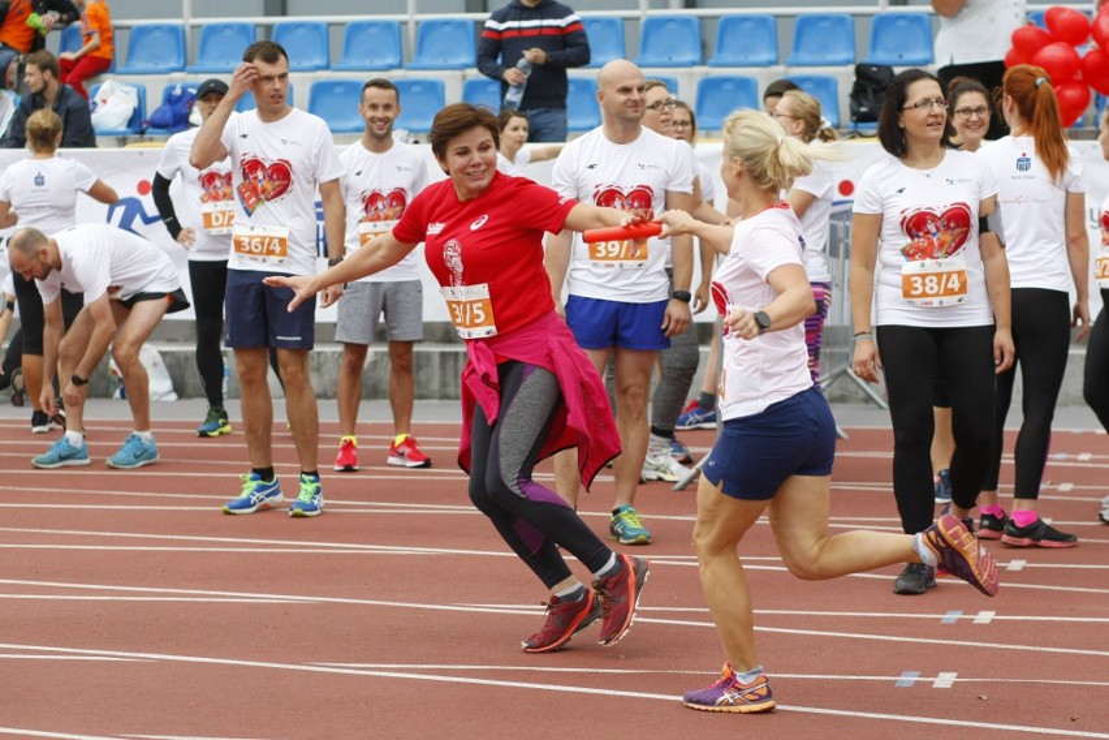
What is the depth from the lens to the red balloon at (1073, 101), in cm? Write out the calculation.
Edges: (1071, 80), (1071, 127)
True size parallel to the image plane ≈ 35.2 cm
Size in pixels = 127 − 80 = 47 px
Focal length ≈ 1780 px
Depth = focal length × true size ÷ size in pixels = 1780 × 35.2 ÷ 47 = 1333.1 cm
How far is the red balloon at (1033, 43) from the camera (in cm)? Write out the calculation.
Edges: (1018, 54), (1046, 29)
True size parallel to the image plane ≈ 28.1 cm
Size in pixels = √((1046 − 1018)² + (54 − 29)²) = 38 px
Depth = focal length × true size ÷ size in pixels = 1780 × 28.1 ÷ 38 = 1316.3 cm
